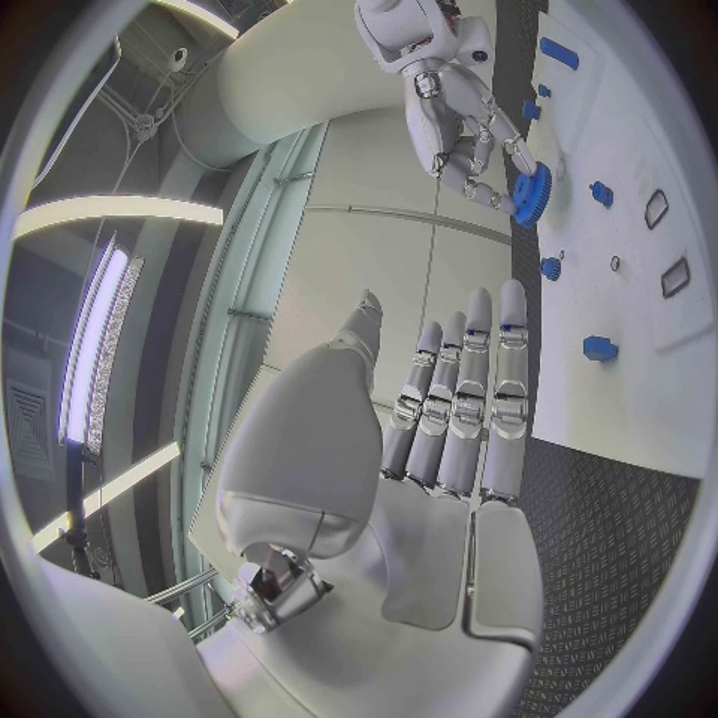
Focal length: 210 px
Q: Quick one: depth of point (386, 252)?
A: 106.3 centimetres
Q: Quick one: depth of point (341, 153)?
A: 116.2 centimetres
Q: Quick one: depth of point (256, 386)?
A: 113.2 centimetres
Q: Quick one: depth of point (343, 138)?
A: 116.4 centimetres
